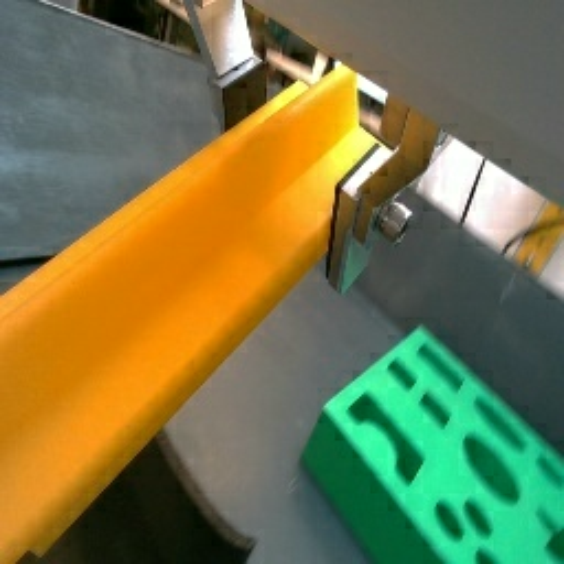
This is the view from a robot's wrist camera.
- Does the surface at [51, 177] or the surface at [137, 463] sit farther from the camera?
- The surface at [51, 177]
- What is the depth value of the surface at [463, 309]?
- 482 millimetres
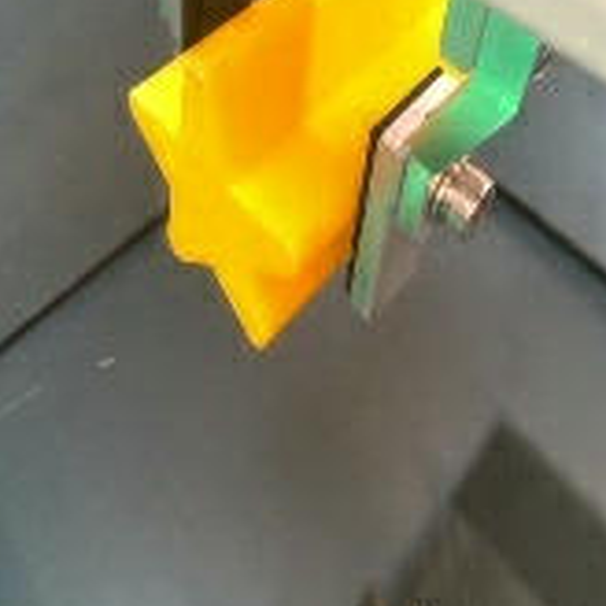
- What is the depth value of the surface at [230, 334]?
- 324 millimetres
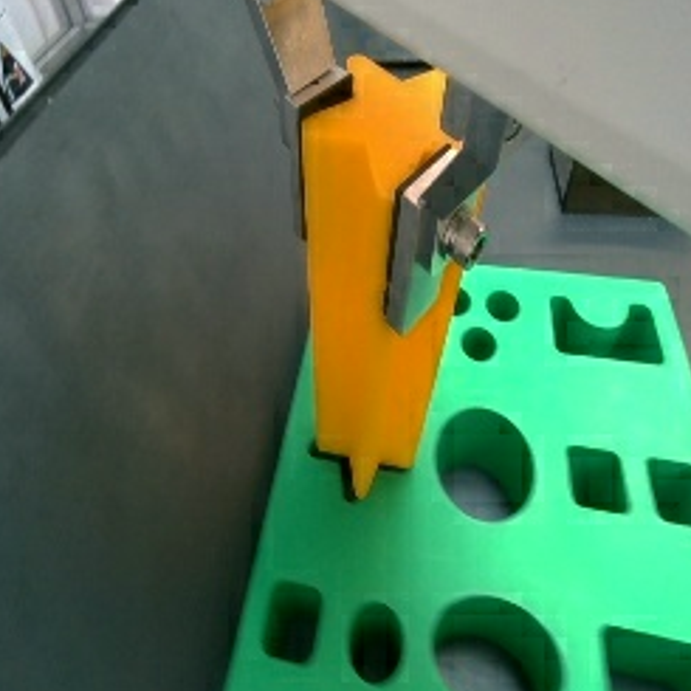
- What is the depth value of the surface at [494, 624]?
- 220 millimetres
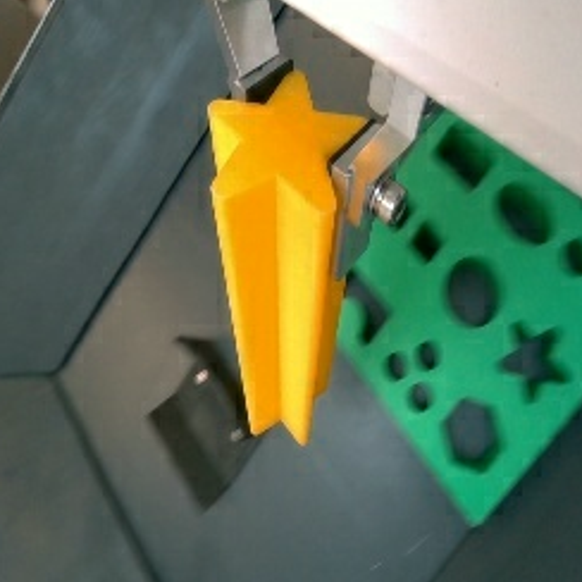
- What is the depth value of the surface at [134, 504]?
- 513 millimetres
